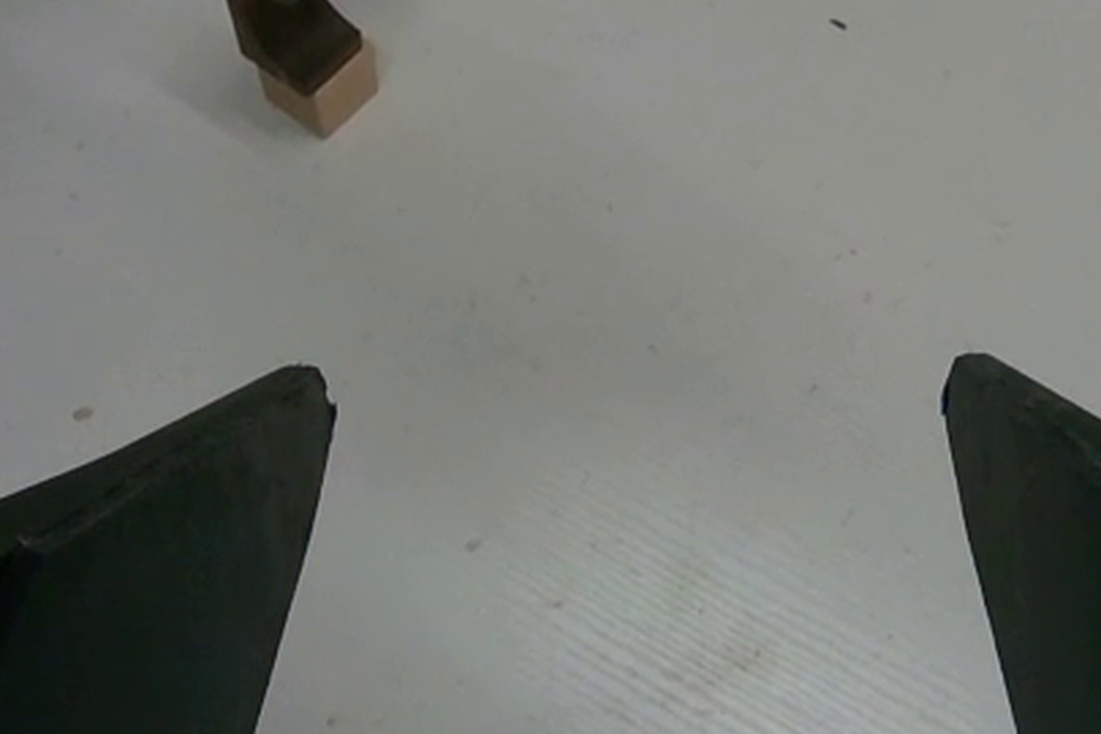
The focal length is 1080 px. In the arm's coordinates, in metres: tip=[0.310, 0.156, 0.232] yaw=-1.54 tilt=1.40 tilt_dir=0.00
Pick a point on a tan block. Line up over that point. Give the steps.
Tan block: at (322, 112)
Where the gripper would land: (533, 644)
Offset right in the picture ≈ -0.087 m
Offset up in the picture ≈ 0.173 m
Picture right, in the arm's axes = (cos(yaw), sin(yaw)) = (cos(-1.54), sin(-1.54)) = (0.031, -1.000)
Picture up, in the arm's axes = (-sin(yaw), cos(yaw)) = (1.000, 0.031)
Move = offset right × picture right + offset up × picture up = -0.087 × (0.031, -1.000) + 0.173 × (1.000, 0.031) = (0.170, 0.092) m
Goal = tip + move = (0.310, 0.156) + (0.170, 0.092) = (0.480, 0.248) m
Distance to move = √(0.170² + 0.092²) = 0.193 m
Lined up before moving (within 0.02 m)? 0.193 ≥ 0.02, so no
